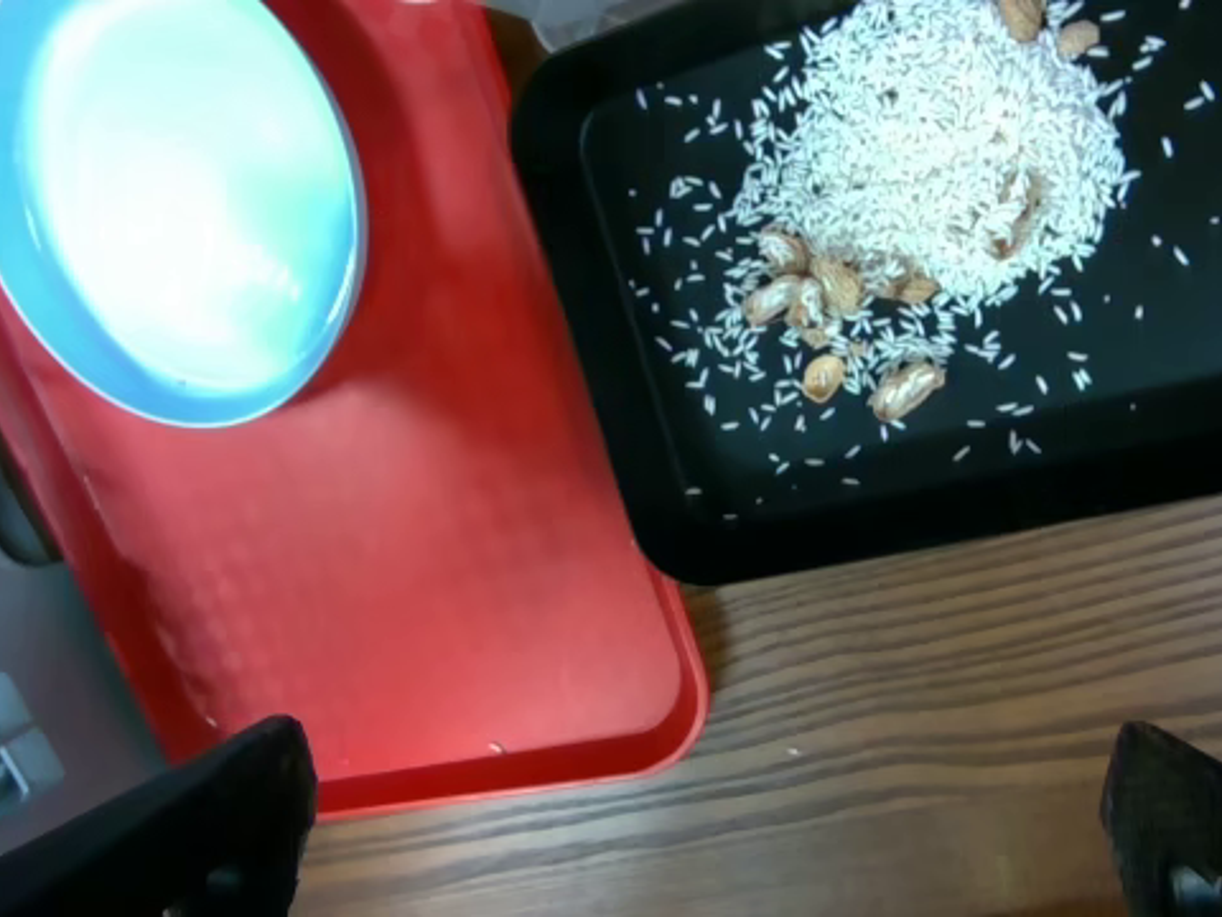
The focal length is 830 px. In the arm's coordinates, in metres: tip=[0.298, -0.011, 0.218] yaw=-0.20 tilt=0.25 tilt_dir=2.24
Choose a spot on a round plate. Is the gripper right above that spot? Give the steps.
Round plate: pixel (164, 164)
Spot straight below the gripper: (825, 393)
Offset right in the picture ≈ -0.276 m
Offset up in the picture ≈ 0.084 m
Picture right, in the arm's axes = (cos(yaw), sin(yaw)) = (cos(-0.20), sin(-0.20)) = (0.980, -0.199)
Picture up, in the arm's axes = (-sin(yaw), cos(yaw)) = (0.199, 0.980)
Move = offset right · picture right + offset up · picture up = -0.276 · (0.980, -0.199) + 0.084 · (0.199, 0.980) = (-0.254, 0.137) m
New position = tip + move = (0.298, -0.011) + (-0.254, 0.137) = (0.044, 0.126) m
Length of the move = √((-0.254)² + 0.137²) = 0.289 m
Lined up (within 0.02 m)? 0.289 ≥ 0.02, so no
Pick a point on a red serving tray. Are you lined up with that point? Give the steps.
Red serving tray: pixel (362, 569)
Spot straight below the gripper: (825, 393)
Offset right in the picture ≈ -0.208 m
Offset up in the picture ≈ -0.093 m
Picture right, in the arm's axes = (cos(yaw), sin(yaw)) = (cos(-0.20), sin(-0.20)) = (0.980, -0.199)
Picture up, in the arm's axes = (-sin(yaw), cos(yaw)) = (0.199, 0.980)
Move = offset right · picture right + offset up · picture up = -0.208 · (0.980, -0.199) + (-0.093) · (0.199, 0.980) = (-0.222, -0.050) m
New position = tip + move = (0.298, -0.011) + (-0.222, -0.050) = (0.076, -0.061) m
Length of the move = √((-0.222)² + (-0.050)²) = 0.228 m
Lined up (within 0.02 m)? 0.228 ≥ 0.02, so no
